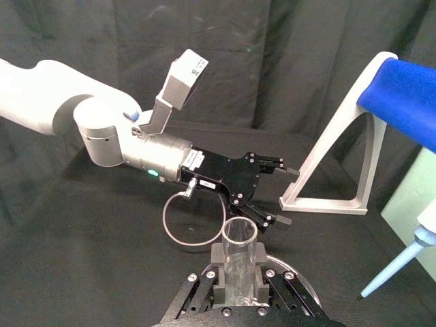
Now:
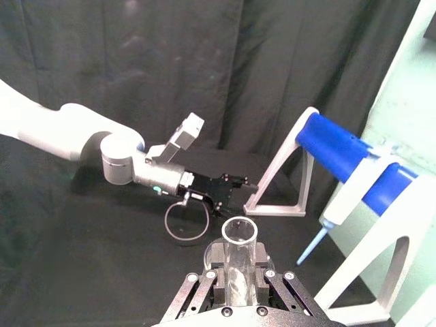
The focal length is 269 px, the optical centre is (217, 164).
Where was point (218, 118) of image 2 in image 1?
[251, 90]
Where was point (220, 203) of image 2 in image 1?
[240, 194]
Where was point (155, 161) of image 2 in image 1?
[145, 131]
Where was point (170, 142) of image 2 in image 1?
[157, 98]
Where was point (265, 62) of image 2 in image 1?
[312, 11]
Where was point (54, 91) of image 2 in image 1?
hidden
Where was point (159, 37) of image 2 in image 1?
out of view
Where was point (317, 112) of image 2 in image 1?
[394, 57]
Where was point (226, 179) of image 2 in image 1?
[251, 160]
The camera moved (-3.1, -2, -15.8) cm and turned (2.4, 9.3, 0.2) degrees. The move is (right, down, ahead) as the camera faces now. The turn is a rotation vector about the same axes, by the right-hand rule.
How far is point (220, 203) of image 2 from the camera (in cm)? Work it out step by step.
In image 1: (240, 194)
Lens distortion: small
Corrected for the turn = (240, 194) rotated by (-2.4, -9.3, -0.2) degrees = (196, 205)
Shift in x = 196 − 220 = -24 px
Pixels from centre = 196 − 217 = -21 px
Depth = (focal length × move right − pixels from centre × move ahead) ÷ shift = (269 × (-3.1) − (-21) × (-15.8)) ÷ (-24) = (-833.9 − 331.8) ÷ (-24) = -1165.7 ÷ (-24) = 48.6 cm
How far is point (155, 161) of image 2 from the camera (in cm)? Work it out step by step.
In image 1: (145, 131)
Lens distortion: small
Corrected for the turn = (145, 131) rotated by (-2.4, -9.3, -0.2) degrees = (96, 141)
Shift in x = 96 − 155 = -59 px
Pixels from centre = 96 − 217 = -121 px
Depth = (focal length × move right − pixels from centre × move ahead) ÷ shift = (269 × (-3.1) − (-121) × (-15.8)) ÷ (-59) = (-833.9 − 1911.8) ÷ (-59) = -2745.7 ÷ (-59) = 46.5 cm
